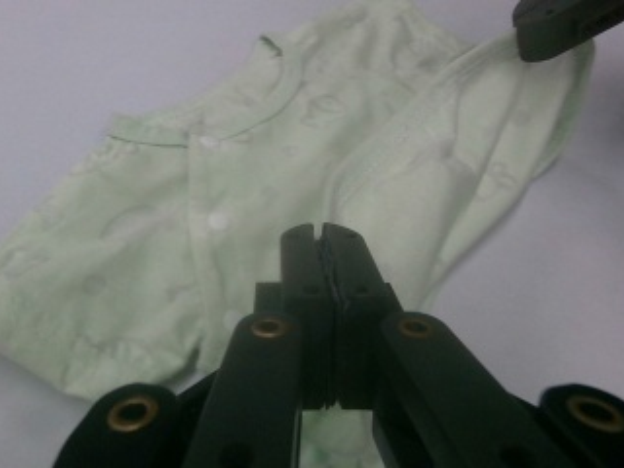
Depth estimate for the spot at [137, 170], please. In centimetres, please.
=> roughly 19 centimetres
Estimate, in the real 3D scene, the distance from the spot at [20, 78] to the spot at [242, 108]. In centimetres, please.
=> roughly 12 centimetres
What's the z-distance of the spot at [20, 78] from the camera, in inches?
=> roughly 8 inches
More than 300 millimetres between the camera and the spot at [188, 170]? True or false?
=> false
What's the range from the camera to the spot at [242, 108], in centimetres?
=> roughly 22 centimetres
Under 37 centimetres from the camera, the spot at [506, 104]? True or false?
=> true
